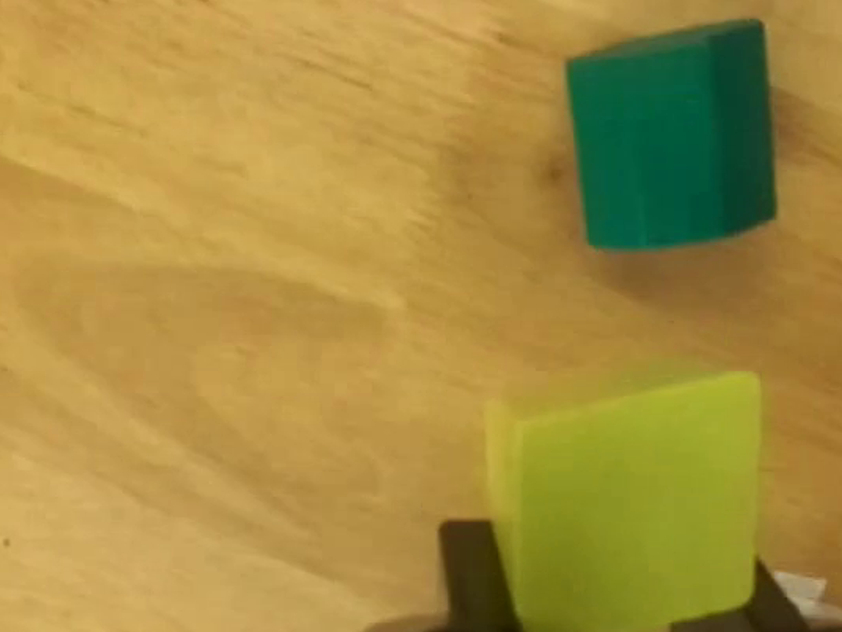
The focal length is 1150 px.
> If a lamp at the camera lit two equally pale objects, which would get more light, the green block near 676,135 or the yellow block near 638,507?
the yellow block
> For a time-of-flight sensor at the lens, would the green block near 676,135 or the yellow block near 638,507 return its echo later? Answer the yellow block near 638,507 or the green block near 676,135.
the green block
